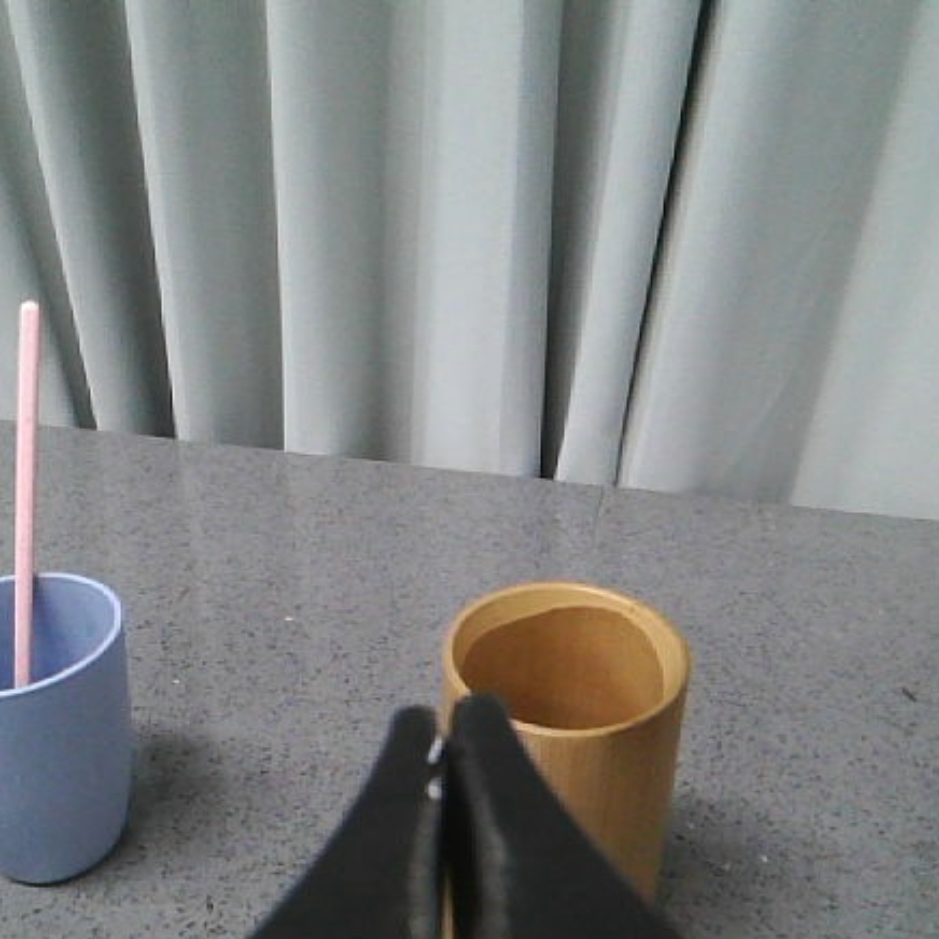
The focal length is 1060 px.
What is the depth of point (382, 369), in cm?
76.4
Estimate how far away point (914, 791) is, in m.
0.472
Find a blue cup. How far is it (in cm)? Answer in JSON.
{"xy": [33, 759], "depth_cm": 37.7}
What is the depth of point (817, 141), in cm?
62.3
